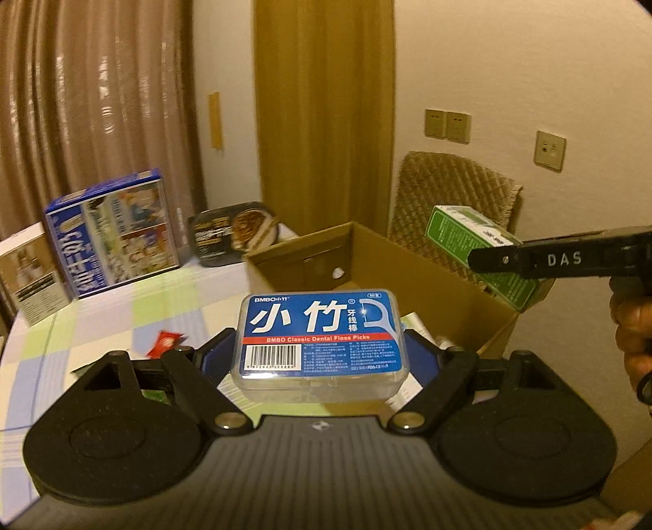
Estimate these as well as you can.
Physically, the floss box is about 0.08 m in length.
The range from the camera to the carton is 0.46 m.
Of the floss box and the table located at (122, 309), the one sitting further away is the table.
